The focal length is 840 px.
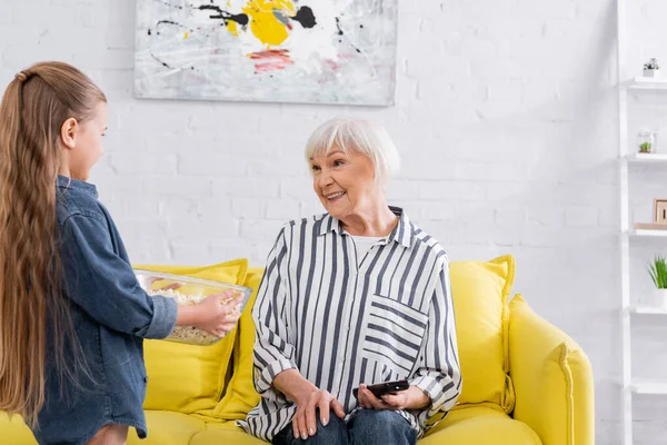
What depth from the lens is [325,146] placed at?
2.15 metres

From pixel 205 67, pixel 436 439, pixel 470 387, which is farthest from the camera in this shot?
pixel 205 67

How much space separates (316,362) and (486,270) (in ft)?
2.40

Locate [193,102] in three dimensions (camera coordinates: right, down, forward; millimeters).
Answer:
(-510, -437, 3076)

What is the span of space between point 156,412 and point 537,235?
5.03 ft

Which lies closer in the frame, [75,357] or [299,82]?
[75,357]

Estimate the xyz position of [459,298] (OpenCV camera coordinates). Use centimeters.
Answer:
(37, 22, 245)

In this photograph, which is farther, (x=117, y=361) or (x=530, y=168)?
(x=530, y=168)

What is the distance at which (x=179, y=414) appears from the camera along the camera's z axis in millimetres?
2352

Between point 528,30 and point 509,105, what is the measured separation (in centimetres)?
28

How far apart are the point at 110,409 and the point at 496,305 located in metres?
1.30

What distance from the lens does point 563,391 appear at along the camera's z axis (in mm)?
1939

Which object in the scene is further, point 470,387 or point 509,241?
point 509,241

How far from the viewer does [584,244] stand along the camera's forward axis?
3.11m

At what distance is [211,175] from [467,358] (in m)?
1.22

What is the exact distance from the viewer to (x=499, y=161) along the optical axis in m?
3.10

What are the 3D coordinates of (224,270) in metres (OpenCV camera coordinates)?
(-0.34, 0.15, 2.59)

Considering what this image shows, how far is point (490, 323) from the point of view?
243 centimetres

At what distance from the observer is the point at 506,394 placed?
2336 millimetres

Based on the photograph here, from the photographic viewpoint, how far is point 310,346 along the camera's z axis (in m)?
2.11

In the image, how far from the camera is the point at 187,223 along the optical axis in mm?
3082

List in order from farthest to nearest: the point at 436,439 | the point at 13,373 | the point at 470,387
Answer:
the point at 470,387, the point at 436,439, the point at 13,373

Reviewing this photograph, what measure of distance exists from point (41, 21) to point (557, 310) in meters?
2.17
